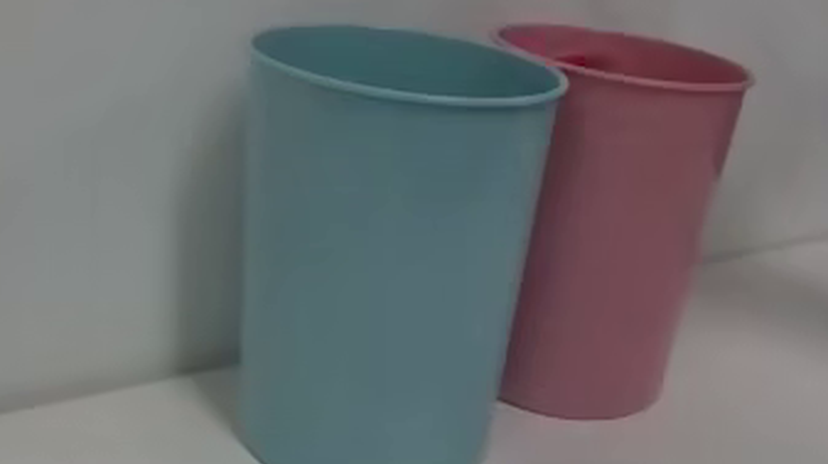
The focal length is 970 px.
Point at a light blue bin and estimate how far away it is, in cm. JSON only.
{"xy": [391, 217], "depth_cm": 43.5}
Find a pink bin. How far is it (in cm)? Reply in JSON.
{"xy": [637, 158], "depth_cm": 53.1}
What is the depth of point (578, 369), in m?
0.584
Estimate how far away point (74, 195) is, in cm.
52.4
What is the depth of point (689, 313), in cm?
77.2
